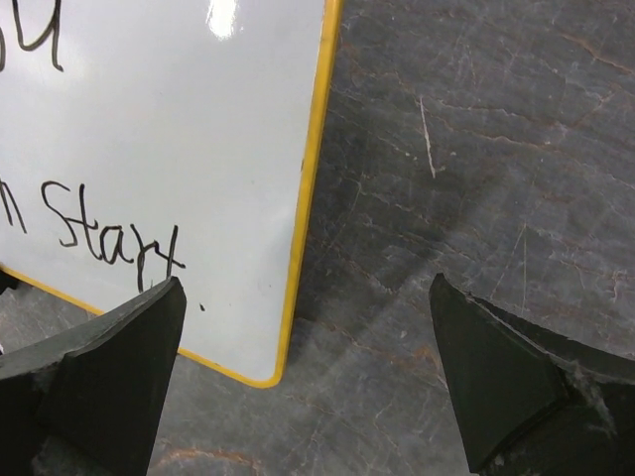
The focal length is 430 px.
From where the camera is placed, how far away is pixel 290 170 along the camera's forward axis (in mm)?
205

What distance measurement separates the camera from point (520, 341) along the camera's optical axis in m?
0.089

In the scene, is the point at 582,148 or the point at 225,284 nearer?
the point at 225,284

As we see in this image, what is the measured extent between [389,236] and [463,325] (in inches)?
8.51

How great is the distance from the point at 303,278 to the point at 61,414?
0.869ft

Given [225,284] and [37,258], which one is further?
[37,258]

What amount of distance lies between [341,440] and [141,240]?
0.201 metres

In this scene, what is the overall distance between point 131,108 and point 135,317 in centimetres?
15.7

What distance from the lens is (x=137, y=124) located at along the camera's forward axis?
227 mm

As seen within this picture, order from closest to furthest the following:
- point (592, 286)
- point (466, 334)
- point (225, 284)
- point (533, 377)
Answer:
1. point (533, 377)
2. point (466, 334)
3. point (225, 284)
4. point (592, 286)

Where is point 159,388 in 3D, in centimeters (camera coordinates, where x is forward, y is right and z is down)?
(12.2, -4.5, 4.3)

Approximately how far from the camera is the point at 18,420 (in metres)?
0.064

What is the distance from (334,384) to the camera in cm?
32.0

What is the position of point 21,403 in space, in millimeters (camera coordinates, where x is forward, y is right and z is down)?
(65, -45, 25)

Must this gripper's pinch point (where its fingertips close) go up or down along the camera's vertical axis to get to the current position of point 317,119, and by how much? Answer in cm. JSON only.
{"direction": "up", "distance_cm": 6.9}

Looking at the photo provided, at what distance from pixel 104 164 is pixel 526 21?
0.331 meters

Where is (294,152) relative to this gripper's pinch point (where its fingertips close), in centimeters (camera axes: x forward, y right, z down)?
(5.0, -0.8, -5.7)

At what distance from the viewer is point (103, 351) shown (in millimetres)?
89

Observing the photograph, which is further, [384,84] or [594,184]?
[384,84]

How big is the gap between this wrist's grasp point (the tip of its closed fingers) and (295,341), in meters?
0.192

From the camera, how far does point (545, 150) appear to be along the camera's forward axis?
0.321 meters

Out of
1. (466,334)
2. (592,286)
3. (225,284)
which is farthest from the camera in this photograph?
(592,286)

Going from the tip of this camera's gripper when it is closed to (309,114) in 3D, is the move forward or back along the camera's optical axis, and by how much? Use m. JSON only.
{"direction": "forward", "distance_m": 0.038}

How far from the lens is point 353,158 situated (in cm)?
34.7

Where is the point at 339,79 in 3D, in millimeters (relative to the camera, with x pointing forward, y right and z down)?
(360, 19, -133)

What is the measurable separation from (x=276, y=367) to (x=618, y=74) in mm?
330

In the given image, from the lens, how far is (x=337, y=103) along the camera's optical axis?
14.04 inches
